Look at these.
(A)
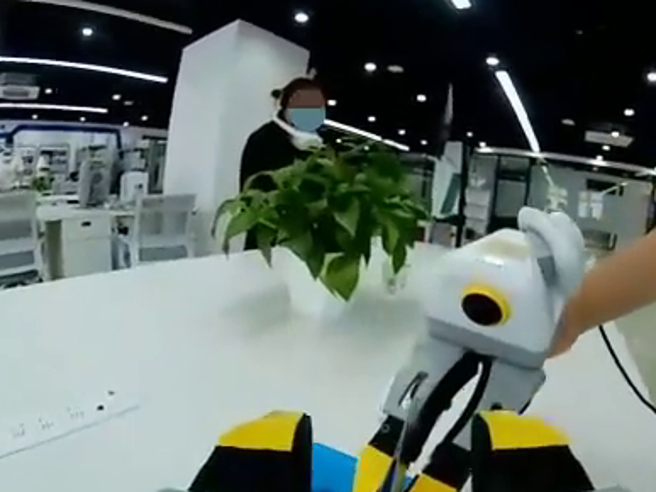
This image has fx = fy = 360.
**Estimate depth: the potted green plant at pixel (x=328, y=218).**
About 59 centimetres

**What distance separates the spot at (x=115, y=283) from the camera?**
About 77 centimetres

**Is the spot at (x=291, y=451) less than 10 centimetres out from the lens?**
Yes

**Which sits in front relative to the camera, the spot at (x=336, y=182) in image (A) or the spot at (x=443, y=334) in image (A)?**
The spot at (x=443, y=334) in image (A)

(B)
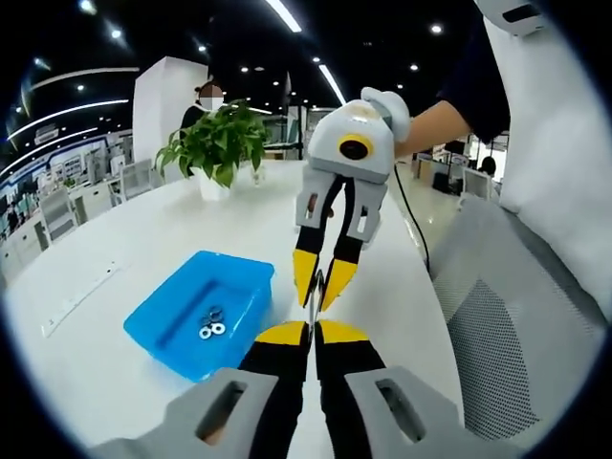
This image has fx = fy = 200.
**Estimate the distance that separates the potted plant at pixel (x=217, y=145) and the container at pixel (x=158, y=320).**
About 49 centimetres

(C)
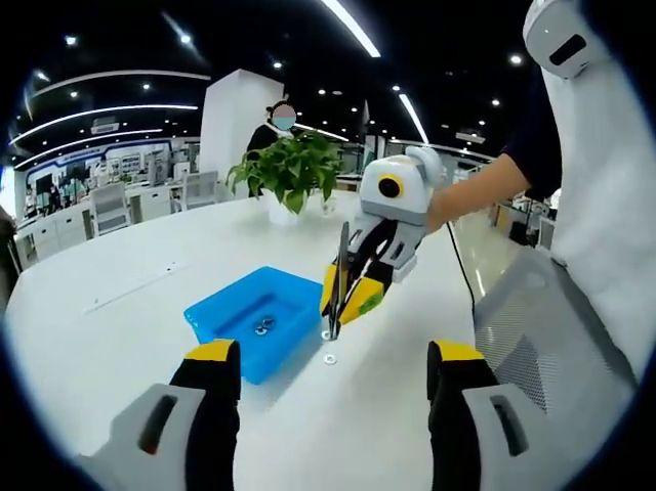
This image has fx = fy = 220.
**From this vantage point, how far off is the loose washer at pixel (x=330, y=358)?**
About 24 centimetres

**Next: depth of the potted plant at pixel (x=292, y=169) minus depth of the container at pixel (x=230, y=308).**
About 31 centimetres

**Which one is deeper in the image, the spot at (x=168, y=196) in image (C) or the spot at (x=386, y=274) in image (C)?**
The spot at (x=168, y=196) in image (C)

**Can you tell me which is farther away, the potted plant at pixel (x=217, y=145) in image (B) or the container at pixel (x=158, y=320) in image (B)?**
The potted plant

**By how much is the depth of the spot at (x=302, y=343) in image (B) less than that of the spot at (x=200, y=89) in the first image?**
306 centimetres

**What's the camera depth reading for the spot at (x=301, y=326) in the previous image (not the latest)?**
About 10 centimetres

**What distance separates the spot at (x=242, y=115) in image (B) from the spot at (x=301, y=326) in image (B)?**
About 66 centimetres

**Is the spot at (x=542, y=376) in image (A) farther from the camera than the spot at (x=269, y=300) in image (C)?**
No

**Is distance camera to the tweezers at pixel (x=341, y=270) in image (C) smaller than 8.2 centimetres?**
No

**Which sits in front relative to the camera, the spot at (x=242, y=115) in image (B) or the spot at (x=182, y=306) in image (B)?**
The spot at (x=182, y=306) in image (B)

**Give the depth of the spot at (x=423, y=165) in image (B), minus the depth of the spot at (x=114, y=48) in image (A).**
115 centimetres

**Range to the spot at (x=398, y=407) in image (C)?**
About 17 centimetres

